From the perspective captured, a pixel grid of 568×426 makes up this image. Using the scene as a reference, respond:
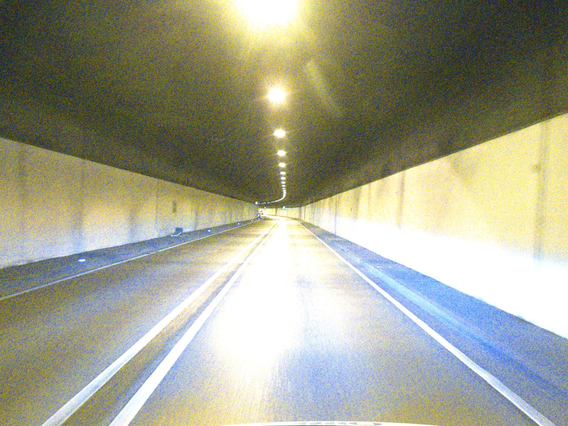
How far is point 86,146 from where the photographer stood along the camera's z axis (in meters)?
17.5

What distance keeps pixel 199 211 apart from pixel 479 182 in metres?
31.6

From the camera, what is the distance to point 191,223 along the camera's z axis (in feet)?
123

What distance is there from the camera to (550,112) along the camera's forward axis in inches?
291

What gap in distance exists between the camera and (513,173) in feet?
27.9

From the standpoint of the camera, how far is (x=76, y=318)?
8.45m

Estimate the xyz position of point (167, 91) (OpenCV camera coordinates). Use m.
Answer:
(-3.39, -3.39, 16.85)

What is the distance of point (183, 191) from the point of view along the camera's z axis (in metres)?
34.0

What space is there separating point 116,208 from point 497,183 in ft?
49.5

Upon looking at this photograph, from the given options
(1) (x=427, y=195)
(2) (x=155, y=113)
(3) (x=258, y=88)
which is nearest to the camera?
(1) (x=427, y=195)

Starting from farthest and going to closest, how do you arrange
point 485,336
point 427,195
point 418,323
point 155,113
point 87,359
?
1. point 155,113
2. point 427,195
3. point 418,323
4. point 485,336
5. point 87,359

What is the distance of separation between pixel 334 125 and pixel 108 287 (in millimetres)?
12718

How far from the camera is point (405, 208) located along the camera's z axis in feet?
54.0

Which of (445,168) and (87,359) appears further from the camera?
(445,168)

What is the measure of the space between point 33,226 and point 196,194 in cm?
2456

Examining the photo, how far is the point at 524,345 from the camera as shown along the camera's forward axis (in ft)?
21.1

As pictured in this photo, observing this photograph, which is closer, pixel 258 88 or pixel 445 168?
pixel 445 168

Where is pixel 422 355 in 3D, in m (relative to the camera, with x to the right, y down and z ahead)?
(1.58, 1.55, 6.50)

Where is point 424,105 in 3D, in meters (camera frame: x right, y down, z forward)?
(3.63, -2.63, 14.65)

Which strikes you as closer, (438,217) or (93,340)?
(93,340)

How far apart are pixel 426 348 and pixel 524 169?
303 cm

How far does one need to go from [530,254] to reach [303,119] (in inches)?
559

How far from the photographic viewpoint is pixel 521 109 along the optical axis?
8354mm
